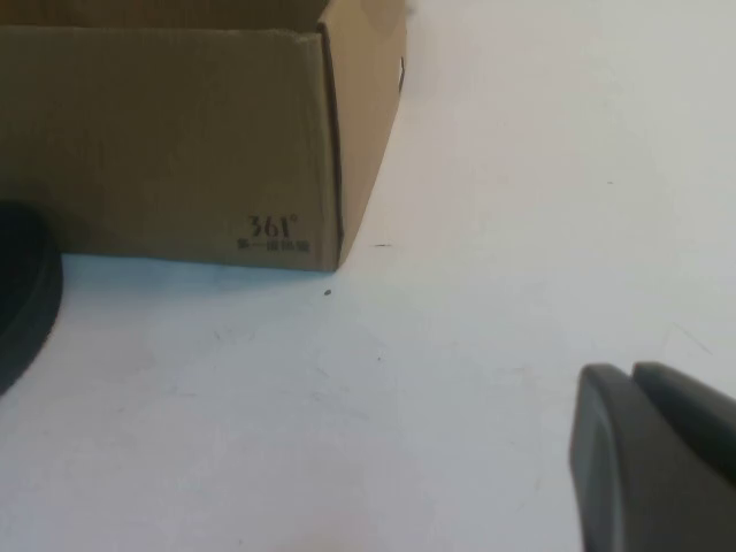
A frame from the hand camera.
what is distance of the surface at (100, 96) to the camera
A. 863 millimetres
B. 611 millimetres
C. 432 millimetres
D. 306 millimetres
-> D.
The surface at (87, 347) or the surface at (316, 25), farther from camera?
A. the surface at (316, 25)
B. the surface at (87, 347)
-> B.
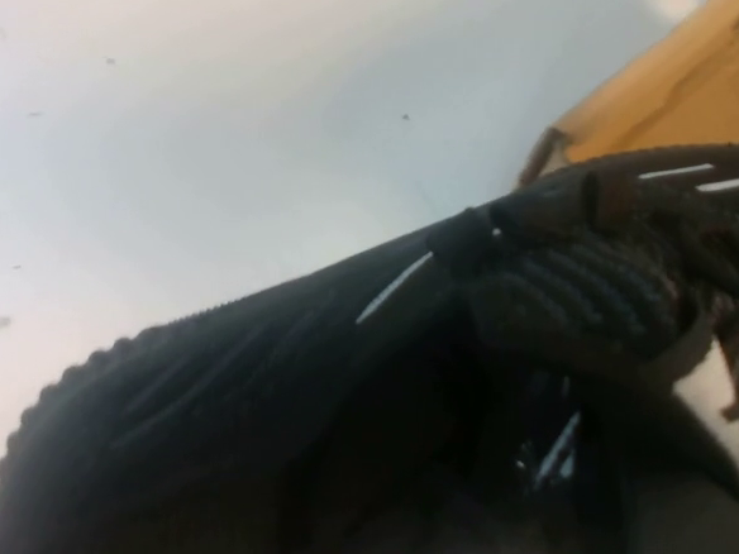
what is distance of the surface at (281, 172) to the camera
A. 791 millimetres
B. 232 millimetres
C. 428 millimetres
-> C.
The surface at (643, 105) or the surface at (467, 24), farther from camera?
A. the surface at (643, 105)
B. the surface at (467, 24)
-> B.
